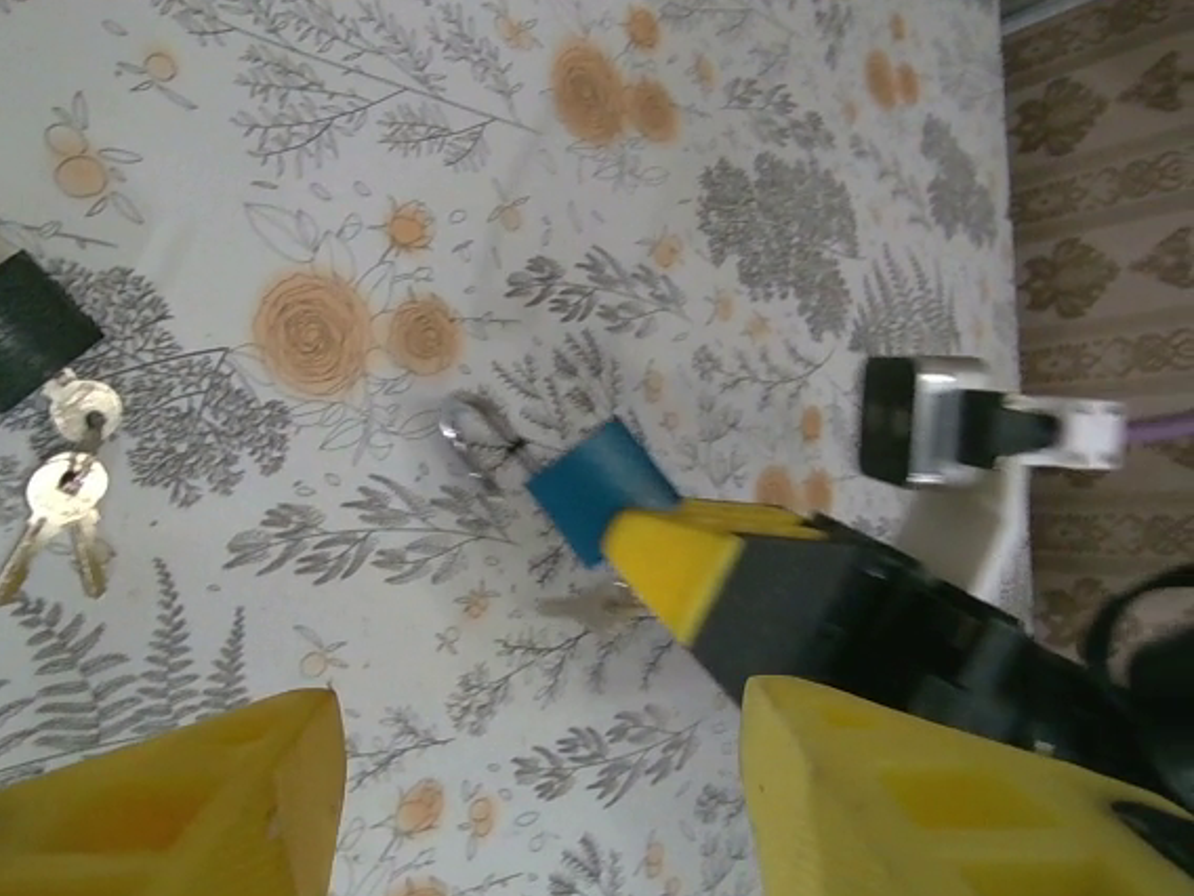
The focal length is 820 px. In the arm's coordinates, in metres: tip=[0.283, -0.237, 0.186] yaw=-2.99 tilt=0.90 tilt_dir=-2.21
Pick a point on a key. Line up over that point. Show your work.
Key: at (66, 484)
Going straight down, the gripper lands at: (124, 617)
Offset right in the image ≈ -0.017 m
Offset up in the image ≈ 0.035 m
Image right, in the arm's axes = (cos(yaw), sin(yaw)) = (cos(-2.99), sin(-2.99)) = (-0.989, -0.151)
Image up, in the arm's axes = (-sin(yaw), cos(yaw)) = (0.151, -0.989)
Move = offset right · image right + offset up · image up = -0.017 · (-0.989, -0.151) + 0.035 · (0.151, -0.989) = (0.022, -0.032) m
Goal = tip + move = (0.283, -0.237) + (0.022, -0.032) = (0.305, -0.269) m
Length of the move = √(0.022² + (-0.032)²) = 0.039 m
Lined up already (within 0.02 m)? 0.039 ≥ 0.02, so no
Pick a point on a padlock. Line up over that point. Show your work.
Padlock: at (600, 489)
Going straight down, the gripper lands at: (124, 617)
Offset right in the image ≈ 0.117 m
Offset up in the image ≈ 0.035 m
Image right, in the arm's axes = (cos(yaw), sin(yaw)) = (cos(-2.99), sin(-2.99)) = (-0.989, -0.151)
Image up, in the arm's axes = (-sin(yaw), cos(yaw)) = (0.151, -0.989)
Move = offset right · image right + offset up · image up = 0.117 · (-0.989, -0.151) + 0.035 · (0.151, -0.989) = (-0.110, -0.052) m
Goal = tip + move = (0.283, -0.237) + (-0.110, -0.052) = (0.173, -0.289) m
Length of the move = √((-0.110)² + (-0.052)²) = 0.122 m
Lined up already (within 0.02 m)? 0.122 ≥ 0.02, so no
